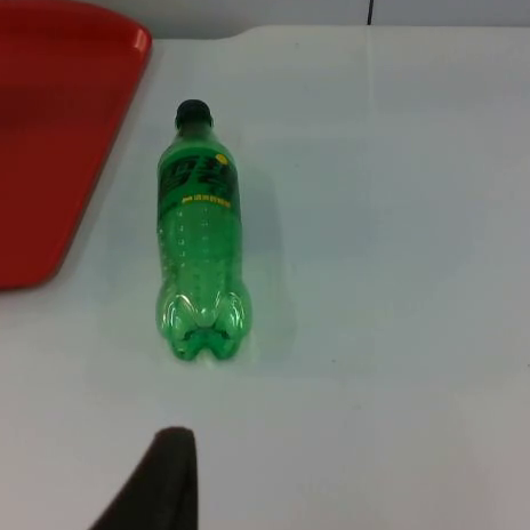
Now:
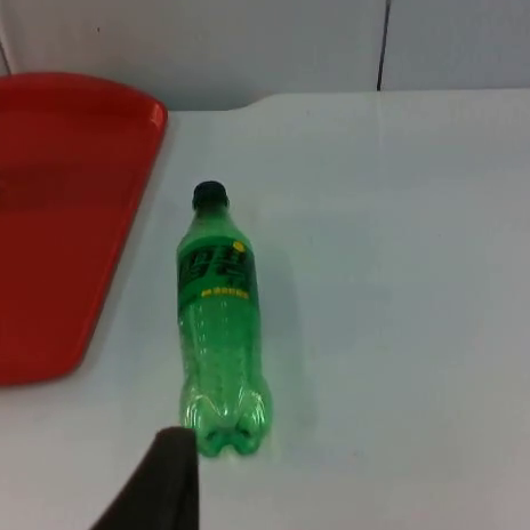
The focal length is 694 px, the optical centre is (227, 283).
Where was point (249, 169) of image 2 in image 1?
[234, 95]
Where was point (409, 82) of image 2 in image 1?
[398, 16]
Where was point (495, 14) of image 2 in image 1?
out of view
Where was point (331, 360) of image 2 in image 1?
[313, 274]
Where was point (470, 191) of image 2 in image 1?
[457, 119]
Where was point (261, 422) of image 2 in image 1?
[239, 324]
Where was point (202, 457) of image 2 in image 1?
[178, 360]
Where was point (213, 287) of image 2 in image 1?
[194, 194]
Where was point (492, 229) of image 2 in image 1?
[479, 154]
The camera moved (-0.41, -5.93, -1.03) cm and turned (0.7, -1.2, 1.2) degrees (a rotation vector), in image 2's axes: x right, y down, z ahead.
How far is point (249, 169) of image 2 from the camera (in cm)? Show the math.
Same point in image 1: (234, 95)
Lens distortion: small
Without the rotation = (234, 95) rotated by (-0.7, 1.2, -1.2) degrees = (245, 104)
Shift in y = 104 - 169 = -65 px
Pixels from centre = 104 - 283 = -179 px
Depth = (focal length * move down - pixels from centre * move ahead) / shift = (694 * (-5.93) - (-179) * (-1.03)) / (-65) = (-4115.42 - 184.37) / (-65) = -4299.79 / (-65) = 66.2 cm
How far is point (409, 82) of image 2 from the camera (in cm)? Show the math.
Same point in image 1: (398, 16)
Lens distortion: small
Without the rotation = (398, 16) rotated by (-0.7, 1.2, -1.2) degrees = (407, 21)
Shift in y = 21 - 82 = -61 px
Pixels from centre = 21 - 283 = -262 px
Depth = (focal length * move down - pixels from centre * move ahead) / shift = (694 * (-5.93) - (-262) * (-1.03)) / (-61) = (-4115.42 - 269.86) / (-61) = -4385.28 / (-61) = 71.9 cm
